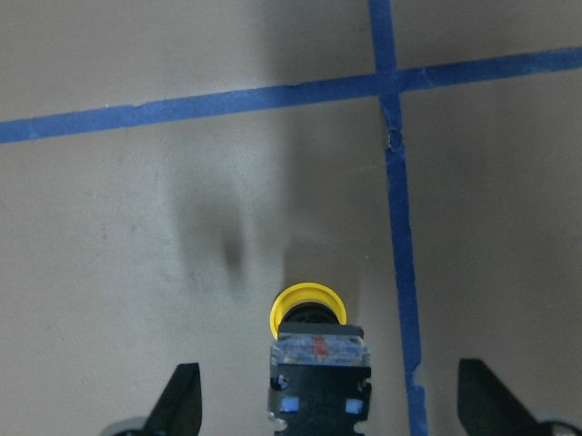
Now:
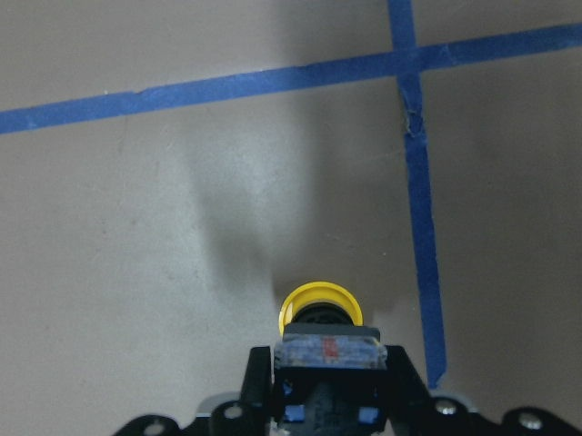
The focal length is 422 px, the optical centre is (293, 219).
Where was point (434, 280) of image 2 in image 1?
[410, 280]
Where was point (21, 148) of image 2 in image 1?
[23, 157]
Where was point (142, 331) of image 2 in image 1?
[140, 330]
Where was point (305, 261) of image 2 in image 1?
[294, 264]
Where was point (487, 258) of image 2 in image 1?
[458, 261]
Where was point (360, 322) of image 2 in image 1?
[344, 321]
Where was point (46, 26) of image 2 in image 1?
[49, 42]
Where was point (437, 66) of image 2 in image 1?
[416, 88]
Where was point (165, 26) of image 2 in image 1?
[164, 45]
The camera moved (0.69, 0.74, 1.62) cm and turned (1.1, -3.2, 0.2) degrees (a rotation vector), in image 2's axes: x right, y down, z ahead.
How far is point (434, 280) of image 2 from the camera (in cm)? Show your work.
Match in image 1: (410, 280)
Lens distortion: small
Corrected for the turn = (410, 280) rotated by (-1.1, 3.2, -0.2) degrees = (436, 289)
Disparity in y = 289 − 280 = 9 px, too small to triangulate
Estimated depth ≈ 19.8 cm
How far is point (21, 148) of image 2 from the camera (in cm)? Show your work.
Match in image 1: (23, 157)
Lens distortion: small
Corrected for the turn = (23, 157) rotated by (-1.1, 3.2, -0.2) degrees = (56, 168)
Disparity in x = 56 − 21 = 35 px
Pixels from centre = 56 − 293 = -237 px
Depth = (focal length × move right − pixels from centre × move ahead) ÷ disparity = (422 × 0.69 − (-237) × 1.62) ÷ 35 = (291.18 − (-383.94)) ÷ 35 = 675.12 ÷ 35 = 19.3 cm
